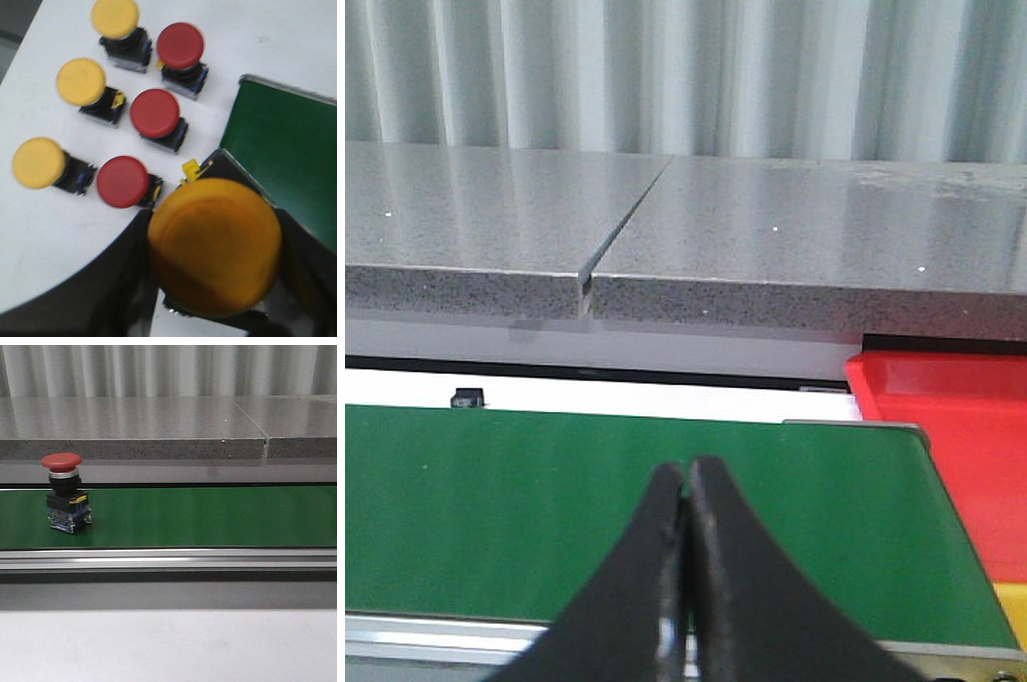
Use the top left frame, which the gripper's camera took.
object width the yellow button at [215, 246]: 4 cm
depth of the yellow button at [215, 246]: 10 cm
